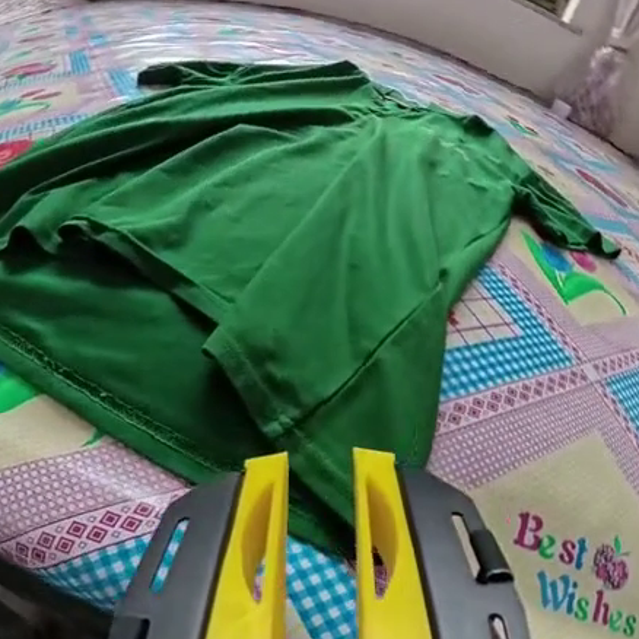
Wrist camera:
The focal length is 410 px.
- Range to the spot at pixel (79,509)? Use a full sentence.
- Measured from the camera, the spot at pixel (79,509) is 17 cm away.
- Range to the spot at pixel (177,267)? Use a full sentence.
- Measured from the camera, the spot at pixel (177,267) is 29 cm away.
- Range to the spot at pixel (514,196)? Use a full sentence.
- Measured from the camera, the spot at pixel (514,196) is 52 cm away.
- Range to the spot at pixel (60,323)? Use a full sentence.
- Measured from the camera, the spot at pixel (60,323) is 24 cm away.
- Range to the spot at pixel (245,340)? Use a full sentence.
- Measured from the camera, the spot at pixel (245,340) is 25 cm away.
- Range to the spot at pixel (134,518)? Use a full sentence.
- Measured from the camera, the spot at pixel (134,518) is 18 cm away.
